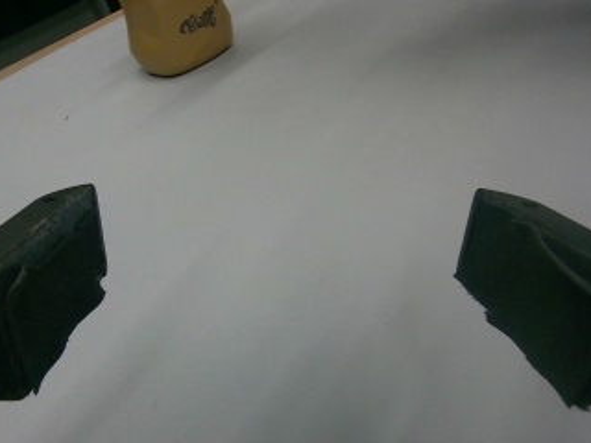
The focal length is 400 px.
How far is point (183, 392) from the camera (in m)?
0.134
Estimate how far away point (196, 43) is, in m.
0.301
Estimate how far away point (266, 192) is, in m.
0.200
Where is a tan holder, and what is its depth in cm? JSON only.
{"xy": [178, 28], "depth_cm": 28.8}
